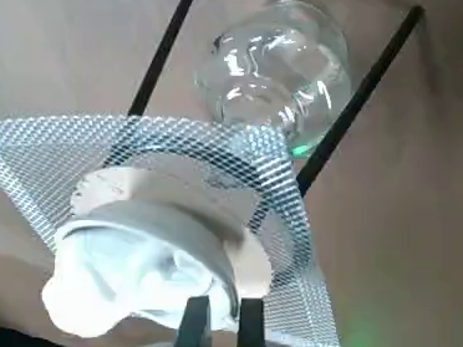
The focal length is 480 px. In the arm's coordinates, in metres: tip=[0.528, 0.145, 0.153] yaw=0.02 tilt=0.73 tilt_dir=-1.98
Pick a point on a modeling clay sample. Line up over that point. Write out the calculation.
Modeling clay sample: pixel (152, 263)
Going straight down, the gripper lands at: (250, 266)
Error right in the image ≈ -0.024 m
Error up in the image ≈ 0.019 m
Image right, in the arm's axes = (cos(yaw), sin(yaw)) = (cos(0.02), sin(0.02)) = (1.000, 0.020)
Image up, in the arm's axes = (-sin(yaw), cos(yaw)) = (-0.020, 1.000)
Move = error right × image right + error up × image up = -0.024 × (1.000, 0.020) + 0.019 × (-0.020, 1.000) = (-0.024, 0.019) m
Goal = tip + move = (0.528, 0.145) + (-0.024, 0.019) = (0.504, 0.164) m
Length of the move = √((-0.024)² + 0.019²) = 0.031 m
Already lined up (within 0.02 m)? 0.031 ≥ 0.02, so no
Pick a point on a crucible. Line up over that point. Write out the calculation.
Crucible: pixel (108, 269)
Going straight down, the gripper lands at: (250, 266)
Error right in the image ≈ -0.037 m
Error up in the image ≈ 0.018 m
Image right, in the arm's axes = (cos(yaw), sin(yaw)) = (cos(0.02), sin(0.02)) = (1.000, 0.020)
Image up, in the arm's axes = (-sin(yaw), cos(yaw)) = (-0.020, 1.000)
Move = error right × image right + error up × image up = -0.037 × (1.000, 0.020) + 0.018 × (-0.020, 1.000) = (-0.037, 0.017) m
Goal = tip + move = (0.528, 0.145) + (-0.037, 0.017) = (0.491, 0.162) m
Length of the move = √((-0.037)² + 0.017²) = 0.041 m
Already lined up (within 0.02 m)? 0.041 ≥ 0.02, so no
